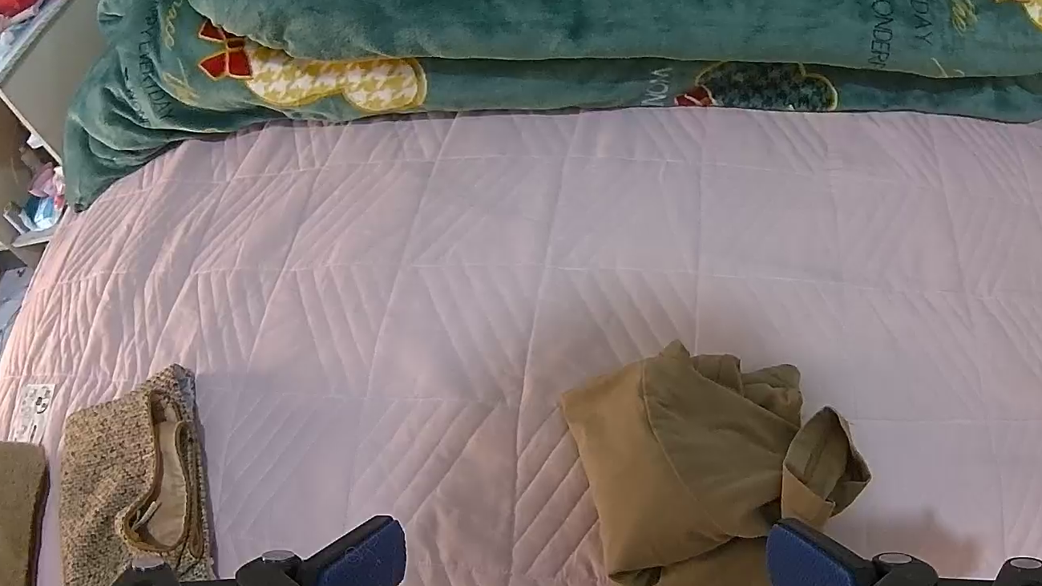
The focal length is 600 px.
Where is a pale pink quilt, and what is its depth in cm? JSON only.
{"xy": [382, 305], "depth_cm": 50.4}
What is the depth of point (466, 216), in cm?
53.8
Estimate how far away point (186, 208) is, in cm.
56.0
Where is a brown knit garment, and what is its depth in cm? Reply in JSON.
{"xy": [119, 489], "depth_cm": 39.4}
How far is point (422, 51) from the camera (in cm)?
45.9
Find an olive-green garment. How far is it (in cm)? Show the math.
Position in the image: (694, 449)
Edges: (596, 506), (848, 437)
Size in pixels = √((848 − 596)² + (506 − 437)²) = 261 px
Actual size ≈ 18.1 cm
Depth = focal length × actual size / size in pixels = 600 × 18.1 / 261 = 41.6 cm
